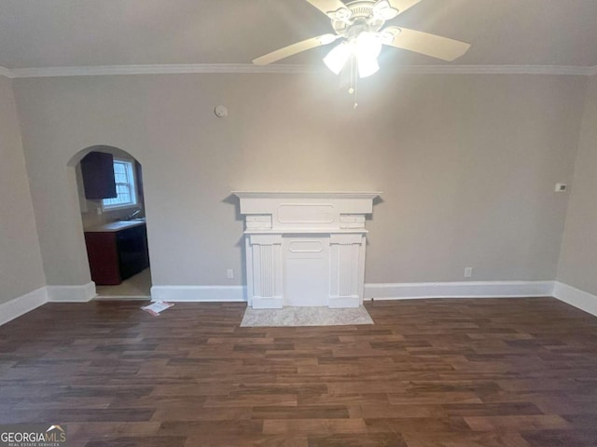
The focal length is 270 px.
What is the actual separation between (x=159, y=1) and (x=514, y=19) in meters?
2.71

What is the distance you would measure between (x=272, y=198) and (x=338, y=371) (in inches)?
70.4

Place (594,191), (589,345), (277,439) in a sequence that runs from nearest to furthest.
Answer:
1. (277,439)
2. (589,345)
3. (594,191)

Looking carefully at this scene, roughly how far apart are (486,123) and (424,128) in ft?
2.33

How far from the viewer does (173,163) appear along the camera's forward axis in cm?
312

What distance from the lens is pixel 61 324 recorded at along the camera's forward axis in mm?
2818

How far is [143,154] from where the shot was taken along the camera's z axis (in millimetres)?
3096

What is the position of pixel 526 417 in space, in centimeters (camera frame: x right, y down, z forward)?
(144, 123, 171)

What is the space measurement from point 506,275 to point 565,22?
8.58 feet

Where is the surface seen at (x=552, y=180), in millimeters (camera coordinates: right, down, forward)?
(3017, -515, 3219)

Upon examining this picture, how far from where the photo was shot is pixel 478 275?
3395 millimetres

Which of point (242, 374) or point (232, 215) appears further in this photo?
point (232, 215)

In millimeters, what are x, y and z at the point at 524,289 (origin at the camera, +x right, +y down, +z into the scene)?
(2847, 828, 3412)

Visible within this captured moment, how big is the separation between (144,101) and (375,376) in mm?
3552

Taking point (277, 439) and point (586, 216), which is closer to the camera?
point (277, 439)

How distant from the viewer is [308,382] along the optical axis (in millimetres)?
2006

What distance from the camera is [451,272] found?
338 centimetres

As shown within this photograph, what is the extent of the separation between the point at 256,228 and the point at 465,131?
263 cm

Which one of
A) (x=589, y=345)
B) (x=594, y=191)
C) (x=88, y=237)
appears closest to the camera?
(x=589, y=345)

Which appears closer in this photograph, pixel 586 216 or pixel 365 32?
pixel 365 32

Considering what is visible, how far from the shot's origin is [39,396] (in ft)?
6.21

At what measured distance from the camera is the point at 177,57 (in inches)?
107

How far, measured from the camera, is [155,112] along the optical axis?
3.04m
